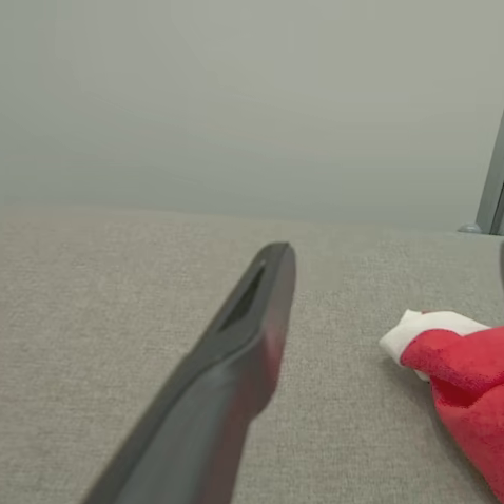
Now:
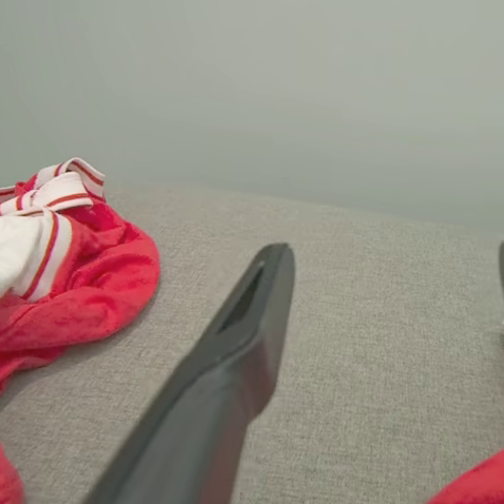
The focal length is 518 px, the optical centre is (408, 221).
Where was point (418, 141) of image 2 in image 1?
[304, 137]
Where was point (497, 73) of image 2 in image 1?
[380, 61]
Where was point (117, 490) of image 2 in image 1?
on the gripper
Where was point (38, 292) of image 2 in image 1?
out of view
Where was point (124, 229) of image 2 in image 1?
out of view
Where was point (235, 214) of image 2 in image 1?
[75, 235]
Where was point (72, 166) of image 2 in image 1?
out of view
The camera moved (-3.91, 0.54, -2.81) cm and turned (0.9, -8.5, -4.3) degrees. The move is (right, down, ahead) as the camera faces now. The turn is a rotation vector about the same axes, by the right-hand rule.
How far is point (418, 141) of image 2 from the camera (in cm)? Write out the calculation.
Match in image 1: (304, 137)
Lens distortion: small
Corrected for the turn = (304, 137) rotated by (-0.9, 8.5, 4.3) degrees = (388, 142)
Shift in x = 388 − 418 = -30 px
Pixels from centre = 388 − 408 = -20 px
Depth = (focal length × move right − pixels from centre × move ahead) / shift = (518 × (-3.91) − (-20) × (-2.81)) / (-30) = (-2025.38 − 56.2) / (-30) = -2081.58 / (-30) = 69.4 cm
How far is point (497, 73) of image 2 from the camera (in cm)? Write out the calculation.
Match in image 1: (380, 61)
Lens distortion: small
Corrected for the turn = (380, 61) rotated by (-0.9, 8.5, 4.3) degrees = (469, 70)
Shift in x = 469 − 497 = -28 px
Pixels from centre = 469 − 408 = 61 px
Depth = (focal length × move right − pixels from centre × move ahead) / shift = (518 × (-3.91) − 61 × (-2.81)) / (-28) = (-2025.38 − (-171.41)) / (-28) = -1853.97 / (-28) = 66.2 cm
